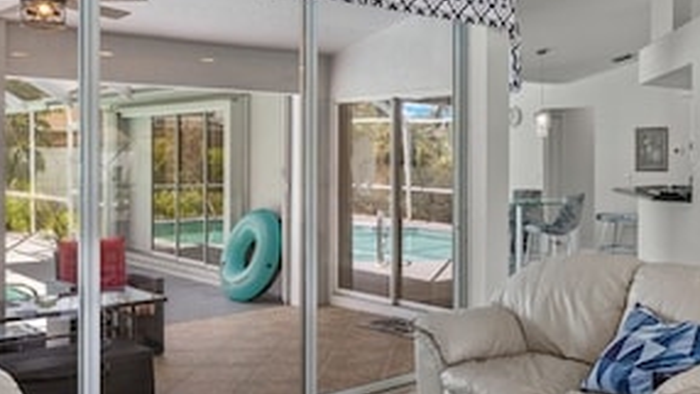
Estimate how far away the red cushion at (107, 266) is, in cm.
367.4
